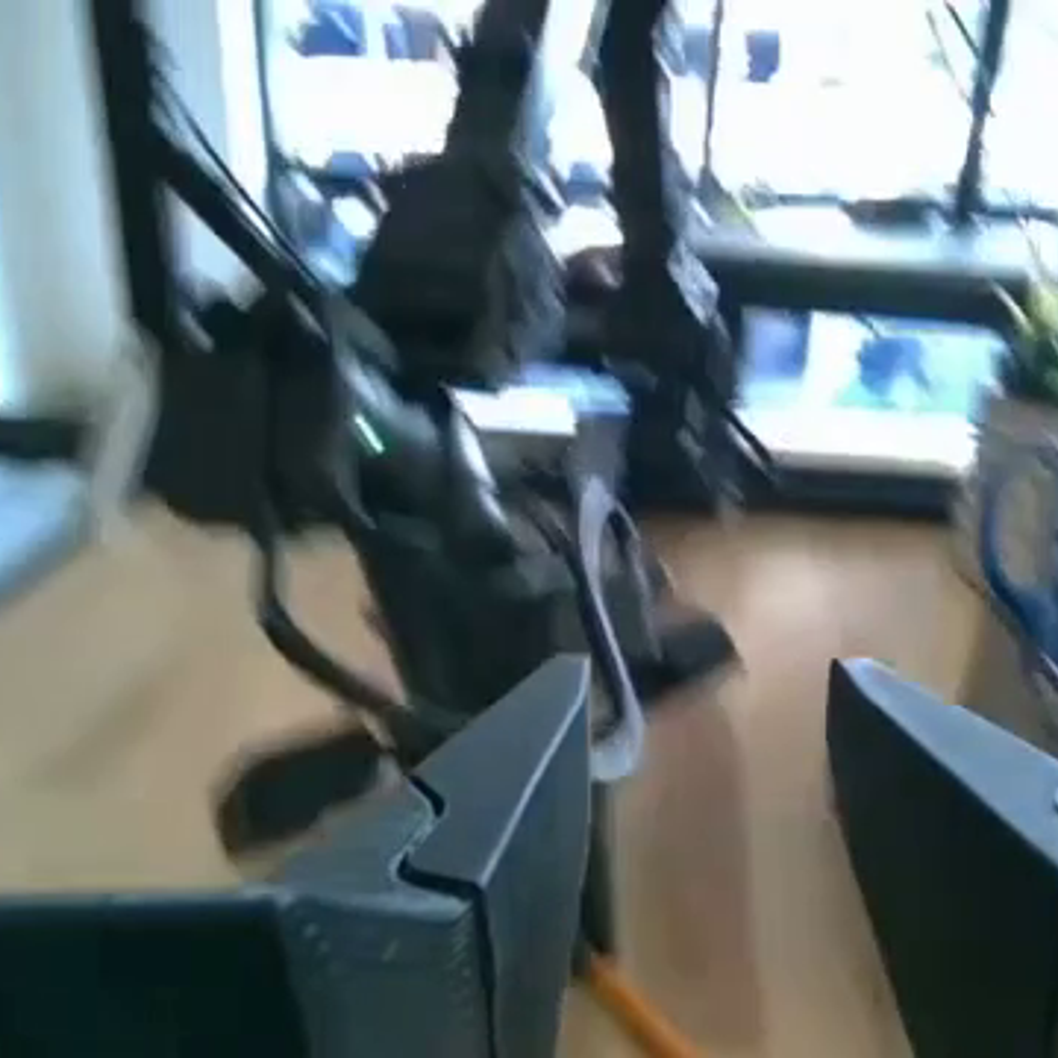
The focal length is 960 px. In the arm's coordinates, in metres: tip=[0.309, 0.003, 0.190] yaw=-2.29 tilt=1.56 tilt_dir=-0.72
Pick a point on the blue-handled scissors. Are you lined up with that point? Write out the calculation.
Blue-handled scissors: at (1041, 601)
Spot straight below the gripper: below the image
Offset right in the image ≈ 0.147 m
Offset up in the image ≈ 0.221 m
Image right, in the arm's axes = (cos(yaw), sin(yaw)) = (cos(-2.29), sin(-2.29)) = (-0.659, -0.752)
Image up, in the arm's axes = (-sin(yaw), cos(yaw)) = (0.752, -0.659)
Move = offset right · image right + offset up · image up = 0.147 · (-0.659, -0.752) + 0.221 · (0.752, -0.659) = (0.069, -0.256) m
New position = tip + move = (0.309, 0.003) + (0.069, -0.256) = (0.378, -0.253) m
Length of the move = √(0.069² + (-0.256)²) = 0.265 m
Lined up (within 0.02 m)? 0.265 ≥ 0.02, so no
